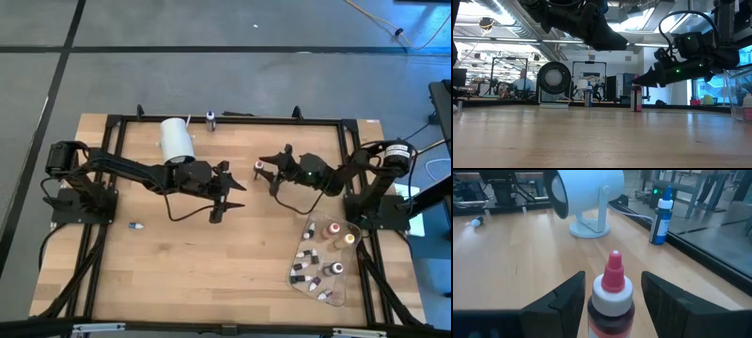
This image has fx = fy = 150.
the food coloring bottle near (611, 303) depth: 84 millimetres
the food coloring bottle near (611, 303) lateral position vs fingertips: 5 millimetres left
